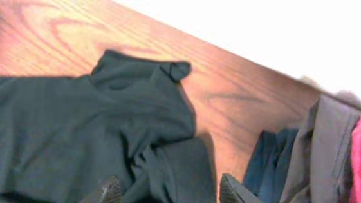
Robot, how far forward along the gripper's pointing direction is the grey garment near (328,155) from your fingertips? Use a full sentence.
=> Ignoring sideways offset, the grey garment near (328,155) is ahead of the fingertips along the gripper's pointing direction by 121 mm.
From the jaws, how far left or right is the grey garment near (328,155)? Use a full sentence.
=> Centering the tool tip on the grey garment near (328,155) calls for a sideways translation of 178 mm right.
